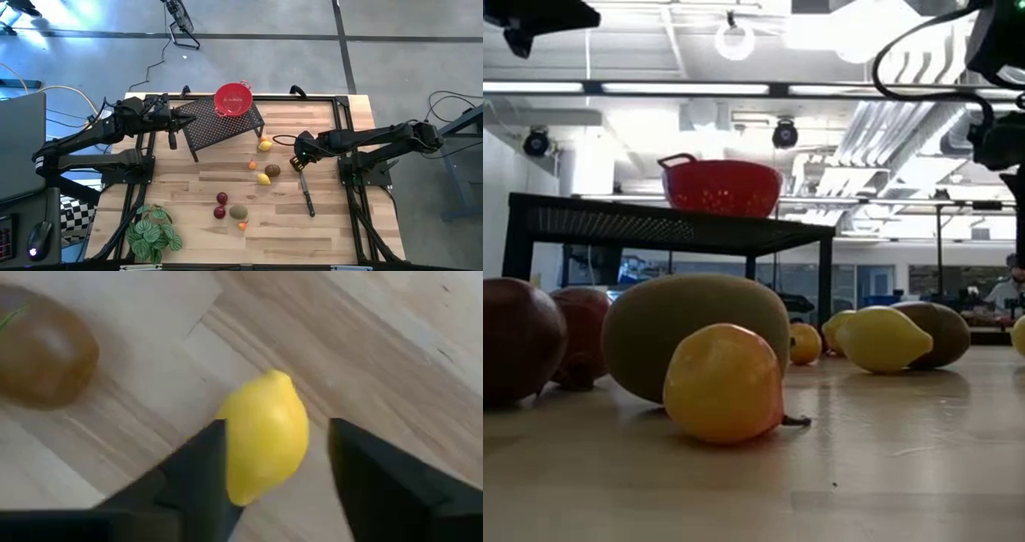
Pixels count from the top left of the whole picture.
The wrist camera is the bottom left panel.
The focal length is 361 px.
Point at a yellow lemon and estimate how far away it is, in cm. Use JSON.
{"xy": [265, 436], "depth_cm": 14.9}
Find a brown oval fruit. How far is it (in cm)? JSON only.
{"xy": [19, 345], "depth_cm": 14.9}
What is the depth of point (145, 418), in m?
0.191
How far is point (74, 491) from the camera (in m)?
0.194
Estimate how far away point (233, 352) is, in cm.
18.8
